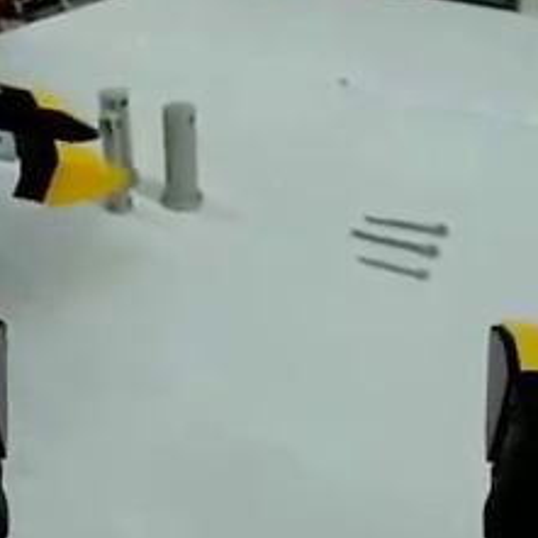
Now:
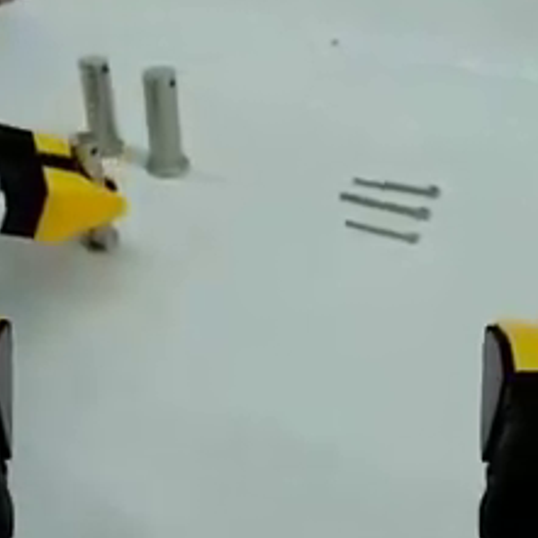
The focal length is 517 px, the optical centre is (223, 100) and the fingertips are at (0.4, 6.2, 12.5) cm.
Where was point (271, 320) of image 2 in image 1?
[285, 349]
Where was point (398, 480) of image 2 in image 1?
[403, 504]
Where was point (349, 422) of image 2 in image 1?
[359, 448]
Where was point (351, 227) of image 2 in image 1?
[361, 263]
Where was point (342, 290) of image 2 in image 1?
[353, 322]
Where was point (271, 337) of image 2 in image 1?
[285, 365]
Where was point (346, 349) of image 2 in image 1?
[358, 378]
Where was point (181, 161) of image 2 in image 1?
[196, 196]
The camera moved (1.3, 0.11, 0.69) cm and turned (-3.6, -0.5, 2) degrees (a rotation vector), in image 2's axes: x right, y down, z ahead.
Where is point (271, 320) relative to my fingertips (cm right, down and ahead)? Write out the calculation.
Same point in image 1: (285, 349)
Lens distortion: too large to triangulate
Depth by eye: about 20.7 cm
Right of the camera: about 2.1 cm
Down from the camera: about 9.4 cm
Offset = (right, down, depth) - fingertips = (2.1, 9.4, 20.7) - (0.4, 6.2, 12.5) = (1.7, 3.2, 8.2) cm
Between the fingers? no
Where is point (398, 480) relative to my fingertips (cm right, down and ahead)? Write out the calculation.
Same point in image 1: (403, 504)
Lens distortion: too large to triangulate
Depth by eye: about 13.3 cm
Right of the camera: about 5.9 cm
Down from the camera: about 12.9 cm
Offset = (right, down, depth) - fingertips = (5.9, 12.9, 13.3) - (0.4, 6.2, 12.5) = (5.5, 6.7, 0.8) cm
Between the fingers? no
